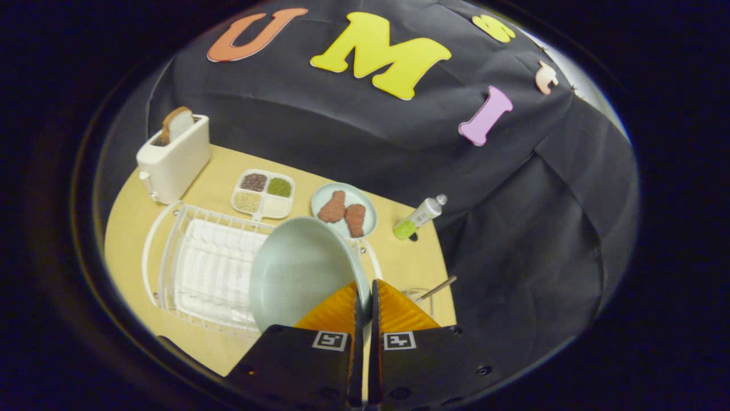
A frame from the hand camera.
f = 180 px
camera-to-wooden table at <410, 262> distance: 54.7 cm
viewer distance to pixel <335, 296>: 11.6 cm
pixel <507, 158> vs pixel <419, 208> farther: Pixel <507, 158>
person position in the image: Not in view
pixel of the plate: <299, 274>
estimated 3D distance, pixel <482, 162> to the little bottle at <420, 217>: 50.1 cm
